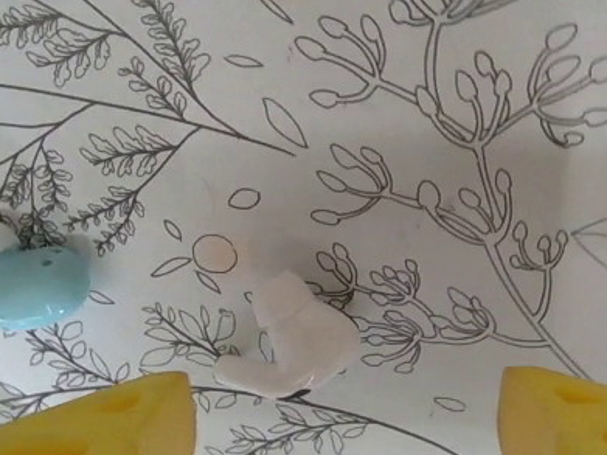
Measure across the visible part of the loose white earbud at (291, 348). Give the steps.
Real span ≈ 2.2 cm
Edge pixels: (267, 398), (317, 298)
Span in pixels = √((317 − 267)² + (398 − 298)²) = 112 px
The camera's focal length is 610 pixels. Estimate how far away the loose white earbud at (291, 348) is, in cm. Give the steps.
Distance = focal length × real span / span in pixels = 610 × 2.2 / 112 = 12.0 cm
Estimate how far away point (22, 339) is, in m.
0.132
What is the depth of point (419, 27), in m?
0.103
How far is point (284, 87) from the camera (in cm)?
10.8
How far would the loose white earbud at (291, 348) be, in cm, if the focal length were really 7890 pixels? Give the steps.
Distance = focal length × real span / span in pixels = 7890 × 2.2 / 112 = 155.0 cm
